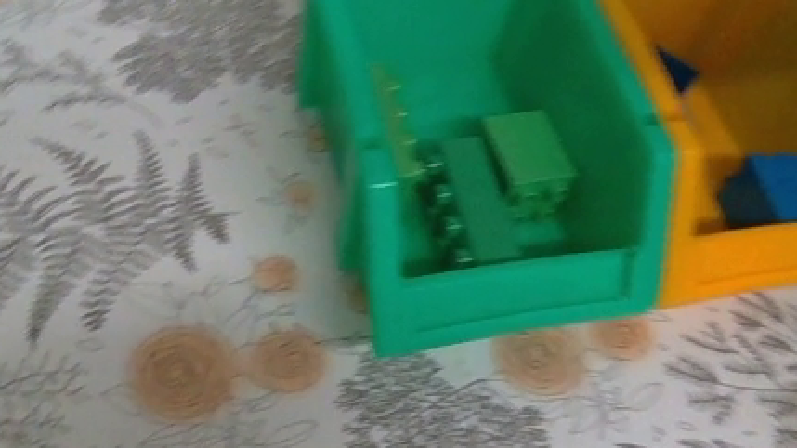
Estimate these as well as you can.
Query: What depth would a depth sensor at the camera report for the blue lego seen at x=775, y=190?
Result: 33.1 centimetres.
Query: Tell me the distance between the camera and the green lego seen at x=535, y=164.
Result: 31.4 centimetres.
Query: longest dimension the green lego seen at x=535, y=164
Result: 4.8 centimetres.
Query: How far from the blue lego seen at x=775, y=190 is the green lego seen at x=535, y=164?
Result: 11.6 centimetres.
